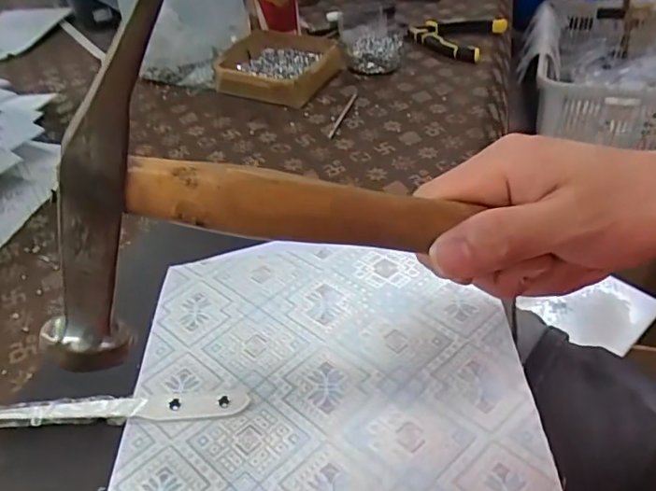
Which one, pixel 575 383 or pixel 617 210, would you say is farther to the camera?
pixel 575 383

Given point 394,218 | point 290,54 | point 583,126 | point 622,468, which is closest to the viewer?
point 394,218

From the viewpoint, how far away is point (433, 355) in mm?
385

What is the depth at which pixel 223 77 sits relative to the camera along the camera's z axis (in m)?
0.670

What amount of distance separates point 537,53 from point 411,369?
1.667 metres

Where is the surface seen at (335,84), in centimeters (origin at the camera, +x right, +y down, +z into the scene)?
(1.0, -20.7, 70.3)

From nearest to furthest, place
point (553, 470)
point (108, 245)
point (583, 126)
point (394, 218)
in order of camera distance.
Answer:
point (108, 245) < point (394, 218) < point (553, 470) < point (583, 126)

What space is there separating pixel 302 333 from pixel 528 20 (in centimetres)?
192.4

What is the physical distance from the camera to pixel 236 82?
0.663m

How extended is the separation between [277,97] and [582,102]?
46.85 inches

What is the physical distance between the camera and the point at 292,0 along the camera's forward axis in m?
0.757

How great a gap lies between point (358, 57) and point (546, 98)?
102.6 cm

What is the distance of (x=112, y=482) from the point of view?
0.336m

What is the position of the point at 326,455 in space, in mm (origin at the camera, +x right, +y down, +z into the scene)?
(-1, 129, 336)

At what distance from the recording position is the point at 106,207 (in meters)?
0.171

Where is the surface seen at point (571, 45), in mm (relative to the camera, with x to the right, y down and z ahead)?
(827, -681, 1863)

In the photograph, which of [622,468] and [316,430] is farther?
[622,468]

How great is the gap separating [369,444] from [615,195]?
20.3 cm

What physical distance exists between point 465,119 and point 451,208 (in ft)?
1.383

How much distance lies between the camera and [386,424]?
0.348 meters

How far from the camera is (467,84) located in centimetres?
68.0

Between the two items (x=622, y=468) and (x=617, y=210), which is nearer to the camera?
(x=617, y=210)

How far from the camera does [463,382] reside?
1.212 feet
